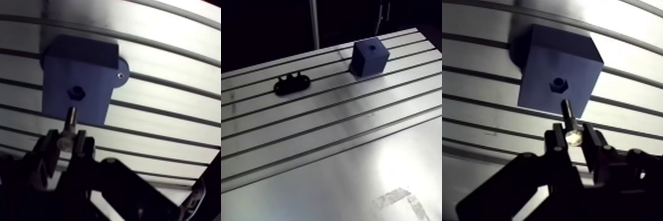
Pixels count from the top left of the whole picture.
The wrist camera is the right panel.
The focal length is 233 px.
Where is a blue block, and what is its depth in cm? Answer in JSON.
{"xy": [542, 61], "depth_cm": 22.2}
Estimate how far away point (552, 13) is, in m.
0.255
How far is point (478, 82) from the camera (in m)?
0.324
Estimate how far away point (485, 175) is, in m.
0.448
